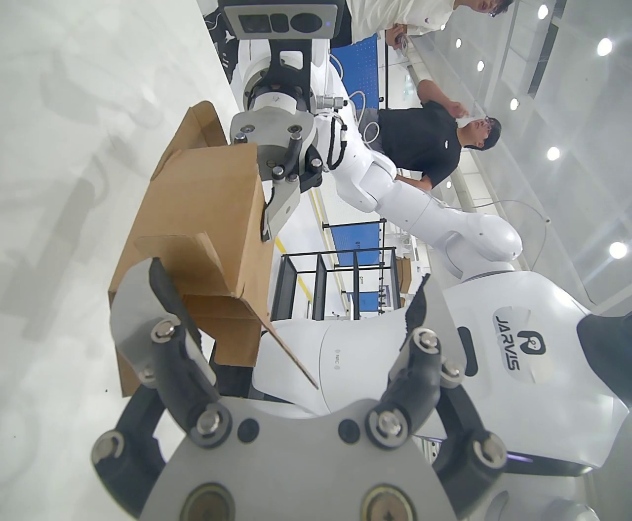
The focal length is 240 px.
| the carton seen at (197, 212) camera range | 13.8 cm |
| less depth (the surface at (345, 291) vs the surface at (144, 175)) | the surface at (144, 175) |
| depth of the surface at (238, 426) | 5.7 cm |
| measured depth of the surface at (327, 344) | 49.5 cm |
| viewer distance to the surface at (501, 383) | 28.3 cm |
| point-to-point distance the surface at (305, 198)–the carton seen at (197, 212) | 337.8 cm |
| the surface at (164, 324) or the surface at (305, 198) nearer camera | the surface at (164, 324) |
